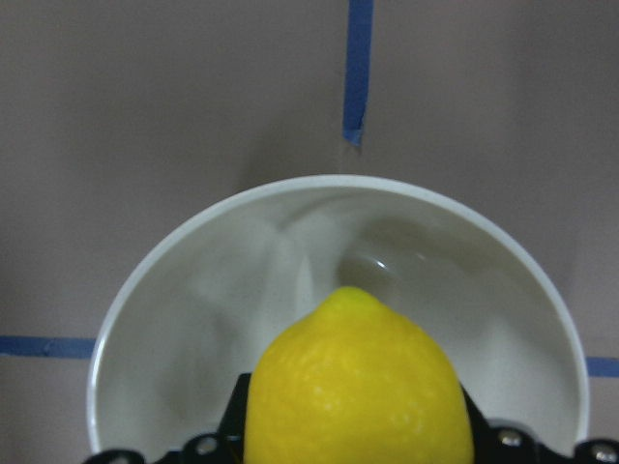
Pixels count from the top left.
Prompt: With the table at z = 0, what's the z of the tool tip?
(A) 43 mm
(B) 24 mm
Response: A

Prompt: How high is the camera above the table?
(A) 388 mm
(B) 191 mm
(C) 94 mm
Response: B

